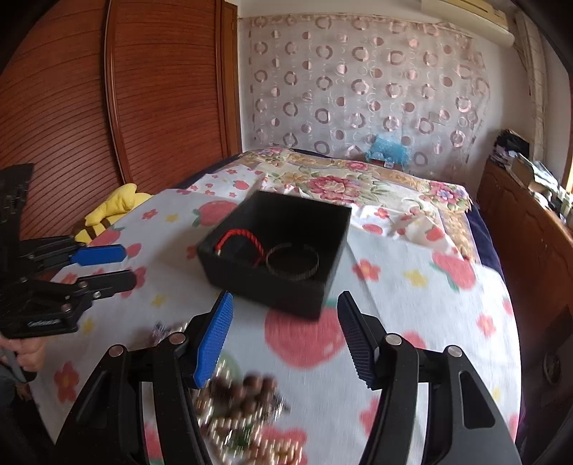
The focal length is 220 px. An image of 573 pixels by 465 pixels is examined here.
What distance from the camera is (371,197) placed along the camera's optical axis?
3.159 ft

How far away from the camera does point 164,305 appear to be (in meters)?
0.208

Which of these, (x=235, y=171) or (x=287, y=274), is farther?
(x=235, y=171)

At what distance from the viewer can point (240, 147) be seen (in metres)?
2.232

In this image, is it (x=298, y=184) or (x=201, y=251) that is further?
(x=298, y=184)

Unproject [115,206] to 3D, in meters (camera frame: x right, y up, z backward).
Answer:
(-0.503, 0.103, -0.507)

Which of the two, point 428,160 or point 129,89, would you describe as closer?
point 129,89

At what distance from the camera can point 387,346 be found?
0.234 feet

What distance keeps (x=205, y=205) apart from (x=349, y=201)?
0.708 meters

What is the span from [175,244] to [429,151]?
2.012 m

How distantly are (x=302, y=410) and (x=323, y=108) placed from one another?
2.077m

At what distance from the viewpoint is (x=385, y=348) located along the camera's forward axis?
7.2 cm

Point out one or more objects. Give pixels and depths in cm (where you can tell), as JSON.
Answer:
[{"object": "red cord bracelet", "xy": [236, 238]}, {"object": "dark bangle", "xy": [292, 265]}, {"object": "open black box", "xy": [276, 250], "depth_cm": 25.9}]

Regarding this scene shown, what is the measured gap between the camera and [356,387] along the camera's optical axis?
14.4 centimetres

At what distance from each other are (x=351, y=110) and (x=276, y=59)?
0.863 meters

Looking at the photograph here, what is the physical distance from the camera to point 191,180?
988 millimetres

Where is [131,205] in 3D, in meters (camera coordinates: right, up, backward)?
(-0.460, 0.107, -0.536)

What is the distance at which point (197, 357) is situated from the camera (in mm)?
67
